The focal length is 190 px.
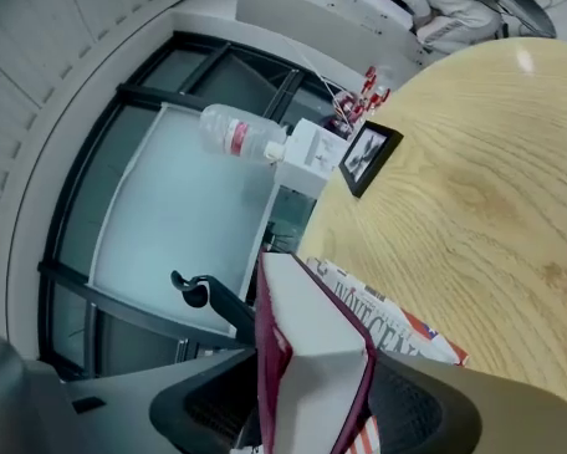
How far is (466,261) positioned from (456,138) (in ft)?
0.409

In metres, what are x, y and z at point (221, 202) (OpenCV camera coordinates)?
(-0.473, -0.196, 1.464)

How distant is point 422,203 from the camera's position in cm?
15.5

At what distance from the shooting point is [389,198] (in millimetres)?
209

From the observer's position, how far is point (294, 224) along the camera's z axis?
183.6cm

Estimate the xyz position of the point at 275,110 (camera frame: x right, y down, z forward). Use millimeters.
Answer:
(-93, -1024, 1578)

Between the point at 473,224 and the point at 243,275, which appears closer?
the point at 473,224

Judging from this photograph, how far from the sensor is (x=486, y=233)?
0.276 feet

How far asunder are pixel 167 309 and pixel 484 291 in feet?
5.401

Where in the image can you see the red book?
(310, 372)

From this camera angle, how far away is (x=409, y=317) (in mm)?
117

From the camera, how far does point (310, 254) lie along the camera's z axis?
0.415 metres

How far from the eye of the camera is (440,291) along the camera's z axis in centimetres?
10.3

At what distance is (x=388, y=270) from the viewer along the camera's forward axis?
0.551 feet

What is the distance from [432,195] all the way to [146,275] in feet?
5.450

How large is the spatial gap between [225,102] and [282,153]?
1250mm

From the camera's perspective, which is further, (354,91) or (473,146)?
(354,91)
